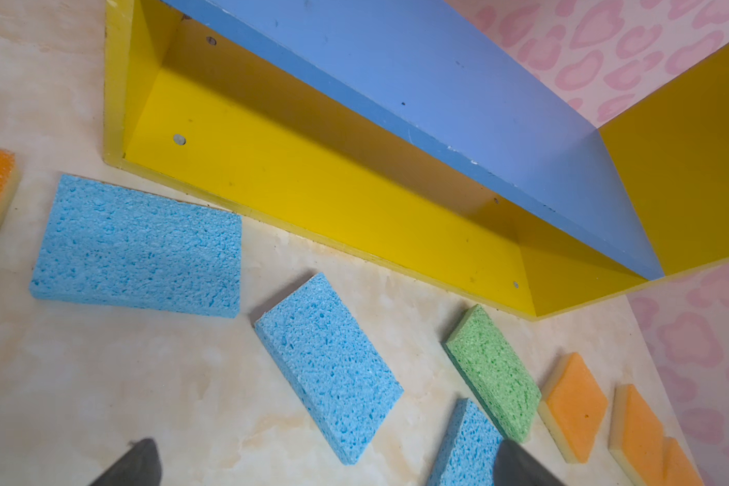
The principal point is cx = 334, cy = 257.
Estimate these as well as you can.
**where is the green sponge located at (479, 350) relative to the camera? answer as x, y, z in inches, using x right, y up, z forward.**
(6.3, -3.4, 13.9)

